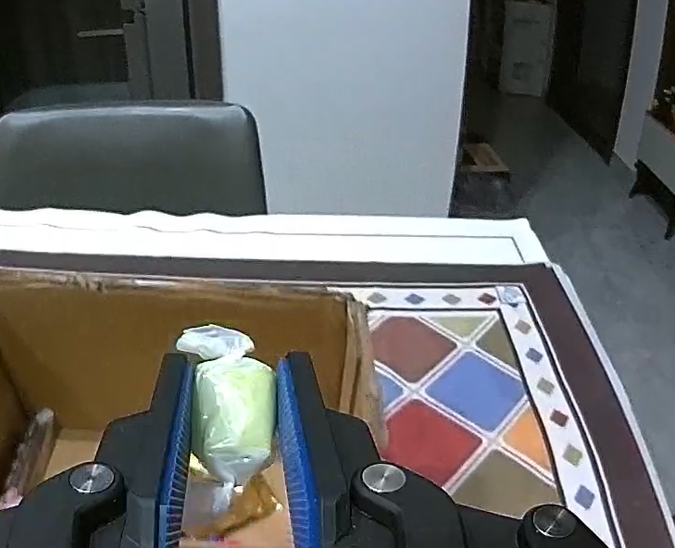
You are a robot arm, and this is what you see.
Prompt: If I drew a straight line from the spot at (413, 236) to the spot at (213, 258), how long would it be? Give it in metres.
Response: The distance is about 0.219 m.

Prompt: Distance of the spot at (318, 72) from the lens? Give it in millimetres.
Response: About 1294 mm.

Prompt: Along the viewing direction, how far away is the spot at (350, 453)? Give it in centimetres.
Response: Maybe 9.0 cm.

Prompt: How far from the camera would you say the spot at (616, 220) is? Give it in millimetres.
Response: The depth is 2148 mm.

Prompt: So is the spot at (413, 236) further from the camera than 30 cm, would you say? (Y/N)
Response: Y

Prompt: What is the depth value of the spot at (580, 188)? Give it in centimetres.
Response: Somewhere near 235.6 cm.

